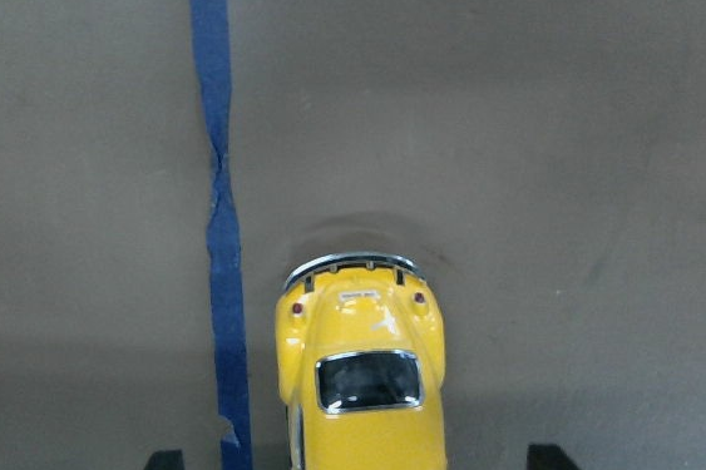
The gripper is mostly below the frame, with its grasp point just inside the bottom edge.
The gap from the gripper tips to the car at 360,341 is around 4 centimetres.
